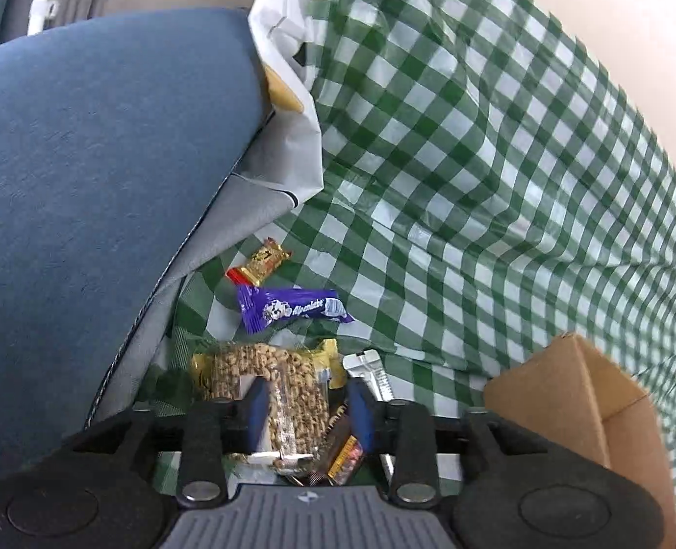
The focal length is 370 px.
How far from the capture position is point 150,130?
155 millimetres

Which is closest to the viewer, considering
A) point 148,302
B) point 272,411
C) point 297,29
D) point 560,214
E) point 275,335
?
point 272,411

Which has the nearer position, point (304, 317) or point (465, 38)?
point (304, 317)

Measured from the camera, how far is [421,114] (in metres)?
0.426

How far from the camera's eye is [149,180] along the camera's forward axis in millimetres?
154

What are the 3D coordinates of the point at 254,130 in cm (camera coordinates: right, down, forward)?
(-7.6, -13.7, 32.0)

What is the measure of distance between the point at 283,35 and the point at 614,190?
1.902 feet

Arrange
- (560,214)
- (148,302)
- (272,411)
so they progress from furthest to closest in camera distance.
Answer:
1. (560,214)
2. (148,302)
3. (272,411)

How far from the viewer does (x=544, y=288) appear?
0.567 meters

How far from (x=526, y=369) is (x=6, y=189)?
1.398 ft

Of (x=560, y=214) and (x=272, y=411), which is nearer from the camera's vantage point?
(x=272, y=411)

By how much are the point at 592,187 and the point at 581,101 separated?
0.149m

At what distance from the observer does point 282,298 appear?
0.912ft

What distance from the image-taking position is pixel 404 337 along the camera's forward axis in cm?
37.3

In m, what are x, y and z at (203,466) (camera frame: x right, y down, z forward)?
(-0.027, 0.039, 0.063)

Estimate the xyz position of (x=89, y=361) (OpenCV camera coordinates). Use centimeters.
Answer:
(-10.2, 3.5, 12.3)

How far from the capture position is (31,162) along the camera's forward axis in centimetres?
8.8

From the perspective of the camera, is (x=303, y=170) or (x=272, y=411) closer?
(x=272, y=411)

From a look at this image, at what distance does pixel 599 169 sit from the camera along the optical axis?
0.484m

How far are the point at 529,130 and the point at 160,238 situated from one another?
51.4 cm

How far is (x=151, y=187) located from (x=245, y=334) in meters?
0.150

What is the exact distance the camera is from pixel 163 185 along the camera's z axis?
0.558ft

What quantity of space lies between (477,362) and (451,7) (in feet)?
1.532
